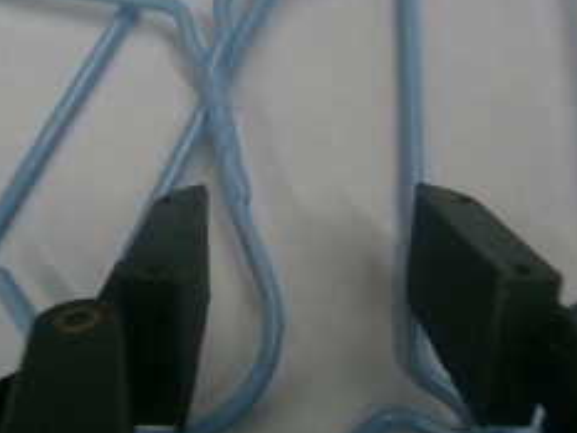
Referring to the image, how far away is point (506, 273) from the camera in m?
0.07

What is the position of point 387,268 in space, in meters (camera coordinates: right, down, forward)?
(0.022, 0.012, 0.123)

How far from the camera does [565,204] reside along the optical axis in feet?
0.41

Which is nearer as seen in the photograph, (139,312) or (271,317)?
(139,312)

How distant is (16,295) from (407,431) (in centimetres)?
9.3

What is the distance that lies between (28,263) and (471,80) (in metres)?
0.12

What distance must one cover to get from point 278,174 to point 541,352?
7.2cm

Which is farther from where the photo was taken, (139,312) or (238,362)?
(238,362)

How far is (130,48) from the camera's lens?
5.38 inches

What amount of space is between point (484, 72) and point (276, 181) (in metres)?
0.06

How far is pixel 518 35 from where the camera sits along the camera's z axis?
5.33 inches

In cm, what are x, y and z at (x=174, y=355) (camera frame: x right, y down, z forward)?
(-1.6, 1.9, 7.5)

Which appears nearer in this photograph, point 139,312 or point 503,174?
point 139,312

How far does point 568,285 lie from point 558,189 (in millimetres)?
22

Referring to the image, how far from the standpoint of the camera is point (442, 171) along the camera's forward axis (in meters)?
0.13

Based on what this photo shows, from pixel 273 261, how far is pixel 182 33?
0.208 feet

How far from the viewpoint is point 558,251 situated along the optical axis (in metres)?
0.12

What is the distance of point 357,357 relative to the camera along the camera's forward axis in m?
0.12

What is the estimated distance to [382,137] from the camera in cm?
13.0

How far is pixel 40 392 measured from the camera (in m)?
0.06

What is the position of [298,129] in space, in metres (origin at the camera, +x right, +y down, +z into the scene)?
(0.002, -0.021, 0.131)
